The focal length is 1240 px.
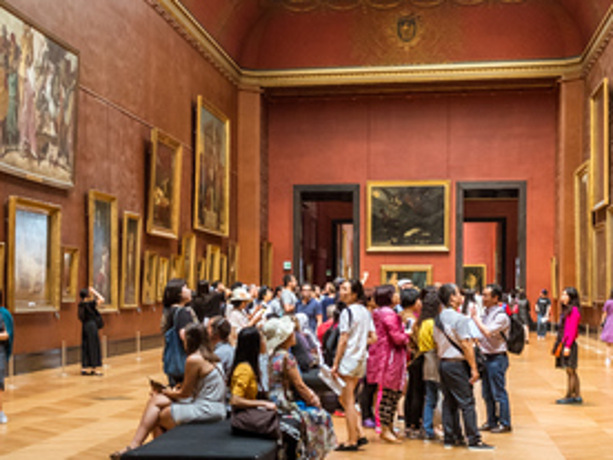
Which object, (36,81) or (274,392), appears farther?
(36,81)

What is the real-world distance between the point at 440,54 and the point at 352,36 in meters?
2.95

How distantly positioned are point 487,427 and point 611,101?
2018 centimetres

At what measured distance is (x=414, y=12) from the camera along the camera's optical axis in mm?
40813

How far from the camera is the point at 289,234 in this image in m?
43.0

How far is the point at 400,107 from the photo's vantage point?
1679 inches

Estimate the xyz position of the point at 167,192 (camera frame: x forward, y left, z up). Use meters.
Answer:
(30.47, 3.43, 0.93)

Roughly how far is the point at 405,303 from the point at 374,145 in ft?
94.6

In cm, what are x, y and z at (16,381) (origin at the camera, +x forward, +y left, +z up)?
(1899, 446, -232)

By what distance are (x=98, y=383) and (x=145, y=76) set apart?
36.8 feet

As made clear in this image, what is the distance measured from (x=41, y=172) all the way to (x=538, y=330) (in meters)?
20.5

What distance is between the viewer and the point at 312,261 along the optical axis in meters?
62.5

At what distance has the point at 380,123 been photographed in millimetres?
42688

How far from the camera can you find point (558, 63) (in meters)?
40.1

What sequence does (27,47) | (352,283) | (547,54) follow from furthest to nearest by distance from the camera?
(547,54), (27,47), (352,283)

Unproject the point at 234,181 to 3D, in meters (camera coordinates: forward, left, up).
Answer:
(40.46, 2.37, 1.60)

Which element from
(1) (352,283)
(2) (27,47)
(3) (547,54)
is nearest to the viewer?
(1) (352,283)

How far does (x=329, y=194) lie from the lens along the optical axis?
43366 millimetres

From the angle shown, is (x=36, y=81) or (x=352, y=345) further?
(x=36, y=81)

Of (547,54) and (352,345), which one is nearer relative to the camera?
(352,345)

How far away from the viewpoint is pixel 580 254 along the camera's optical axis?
38816mm

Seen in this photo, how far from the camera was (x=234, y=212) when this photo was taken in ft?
132

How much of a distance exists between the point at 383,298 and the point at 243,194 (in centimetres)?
2809
